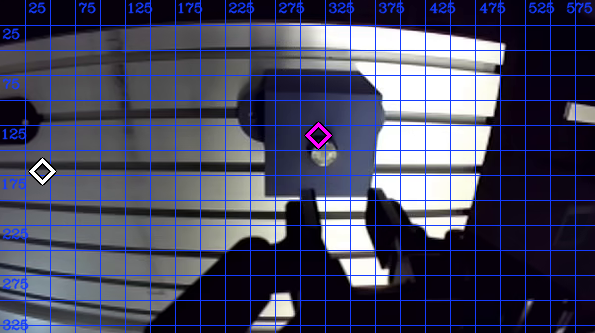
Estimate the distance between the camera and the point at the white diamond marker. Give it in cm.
31.9 cm
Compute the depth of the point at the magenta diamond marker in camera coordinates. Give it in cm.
24.3 cm
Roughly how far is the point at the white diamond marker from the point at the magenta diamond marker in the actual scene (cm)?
28.1 cm
